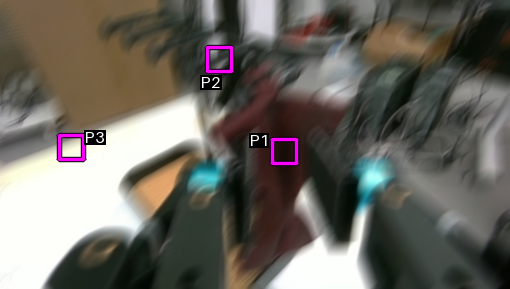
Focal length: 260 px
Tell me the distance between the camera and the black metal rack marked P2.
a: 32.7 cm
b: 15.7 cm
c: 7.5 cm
b: 15.7 cm
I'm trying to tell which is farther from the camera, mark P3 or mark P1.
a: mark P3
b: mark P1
a: mark P3
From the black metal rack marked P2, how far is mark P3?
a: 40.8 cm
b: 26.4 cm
a: 40.8 cm
